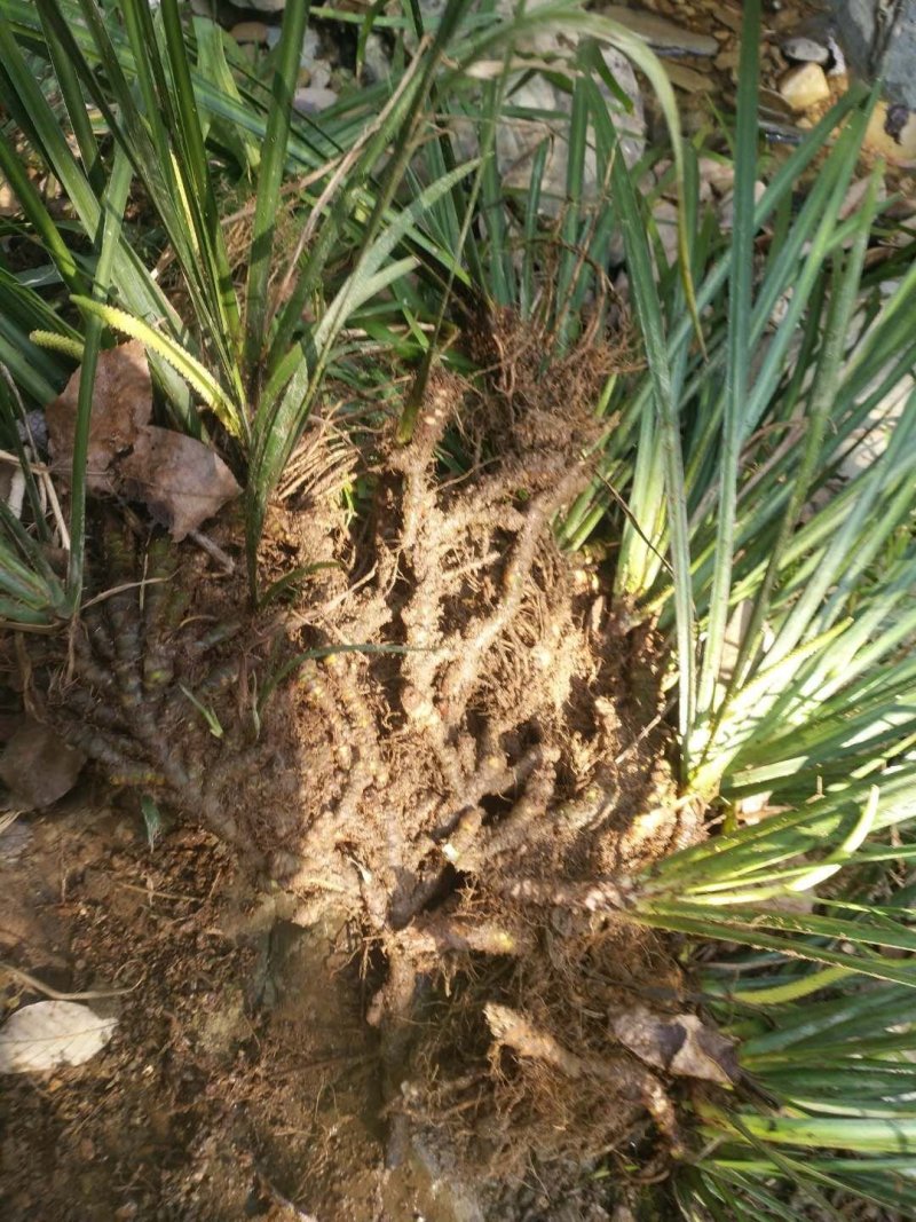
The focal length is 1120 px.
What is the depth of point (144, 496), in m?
0.385
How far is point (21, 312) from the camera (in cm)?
38.3
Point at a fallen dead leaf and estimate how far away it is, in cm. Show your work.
Position in the image: (107, 415)
Edge pixels: (68, 478), (139, 340)
Size in the image = sqrt((139 - 68)^2 + (478 - 340)^2) = 155 px
Actual size ≈ 5.3 cm
Depth = focal length * actual size / size in the image = 1120 * 5.3 / 155 = 38.3 cm
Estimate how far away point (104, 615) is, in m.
0.387
